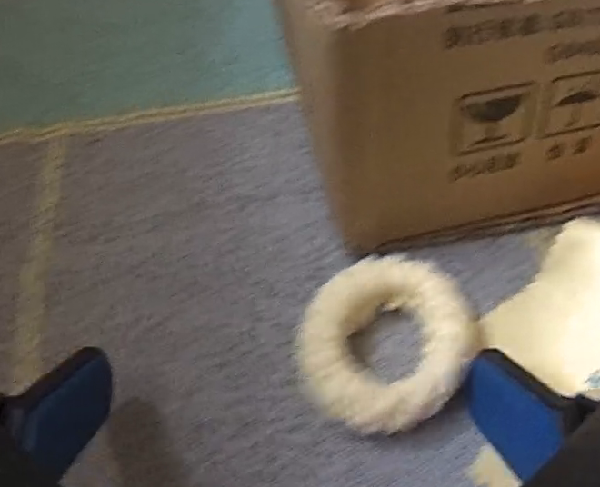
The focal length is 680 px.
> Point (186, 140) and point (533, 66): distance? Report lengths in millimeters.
about 122 mm
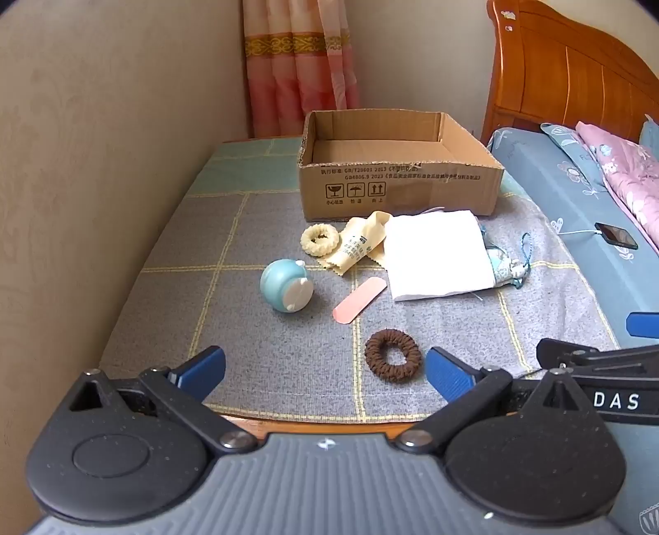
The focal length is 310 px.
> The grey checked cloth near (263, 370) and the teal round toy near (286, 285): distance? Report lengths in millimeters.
about 72 mm
